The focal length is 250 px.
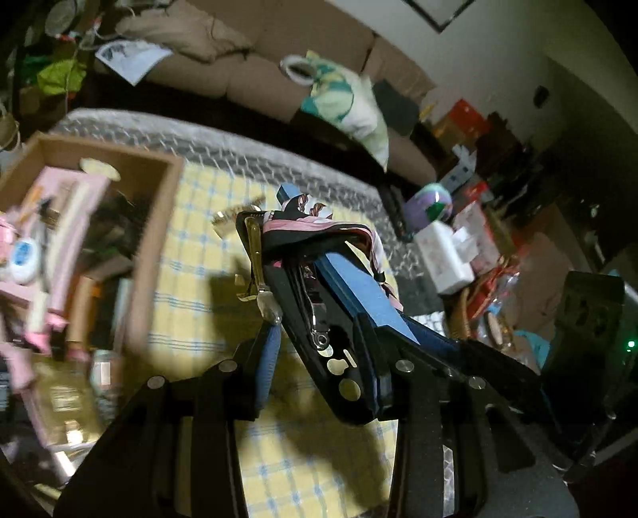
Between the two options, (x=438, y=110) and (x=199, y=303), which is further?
(x=438, y=110)

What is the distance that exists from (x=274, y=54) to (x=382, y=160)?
850 mm

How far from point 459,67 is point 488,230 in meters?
1.85

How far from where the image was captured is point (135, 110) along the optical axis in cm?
61.3

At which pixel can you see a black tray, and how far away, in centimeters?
[319,318], 13.0 centimeters

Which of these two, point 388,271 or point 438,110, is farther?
point 438,110

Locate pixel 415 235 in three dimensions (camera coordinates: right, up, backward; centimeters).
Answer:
(24.7, 5.5, -58.5)

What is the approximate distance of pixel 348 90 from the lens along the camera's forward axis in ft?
2.68

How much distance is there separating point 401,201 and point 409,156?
2.398 feet

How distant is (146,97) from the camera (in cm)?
58.9

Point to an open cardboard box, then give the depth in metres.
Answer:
(151, 254), 0.159 metres

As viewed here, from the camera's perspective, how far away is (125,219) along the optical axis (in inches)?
6.85

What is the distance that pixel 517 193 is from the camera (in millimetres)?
2153

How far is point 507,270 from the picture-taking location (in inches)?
19.09

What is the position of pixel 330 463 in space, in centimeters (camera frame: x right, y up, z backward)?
(1.6, -24.5, -21.6)

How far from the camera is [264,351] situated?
0.09 metres

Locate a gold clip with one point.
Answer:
[255, 254]

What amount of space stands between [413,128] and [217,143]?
55.84 inches

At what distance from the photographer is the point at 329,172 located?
56.9cm

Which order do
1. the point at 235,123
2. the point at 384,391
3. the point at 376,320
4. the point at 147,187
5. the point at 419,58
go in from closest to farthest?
1. the point at 384,391
2. the point at 376,320
3. the point at 147,187
4. the point at 235,123
5. the point at 419,58
